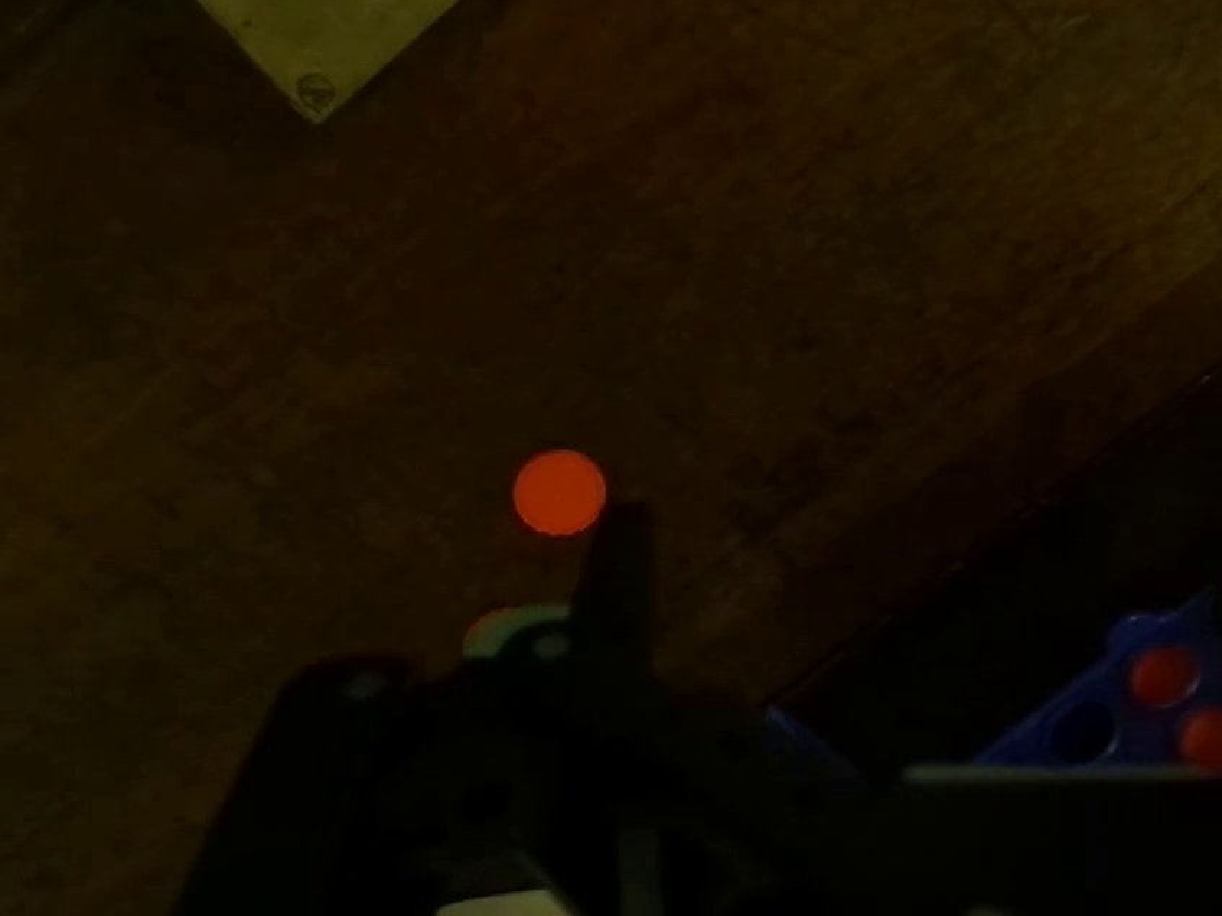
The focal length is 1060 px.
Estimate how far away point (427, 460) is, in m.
0.360
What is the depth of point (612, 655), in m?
0.115
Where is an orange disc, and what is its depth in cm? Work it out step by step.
Location: (561, 478)
Endpoints: (514, 492), (606, 492)
Apparent size = 606 - 514 = 92 px
Real size: about 3.2 cm
Depth = focal length * real size / apparent size = 1060 * 3.2 / 92 = 36.9 cm
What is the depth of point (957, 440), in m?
0.389
